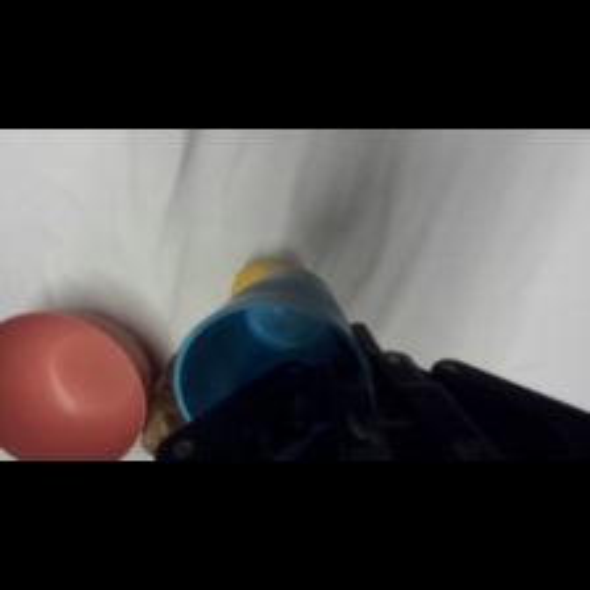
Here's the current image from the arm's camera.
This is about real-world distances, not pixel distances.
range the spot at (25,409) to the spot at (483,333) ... 506 mm.
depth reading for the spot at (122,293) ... 347 mm.
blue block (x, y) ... Blue block not visible.
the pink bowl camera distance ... 367 mm.
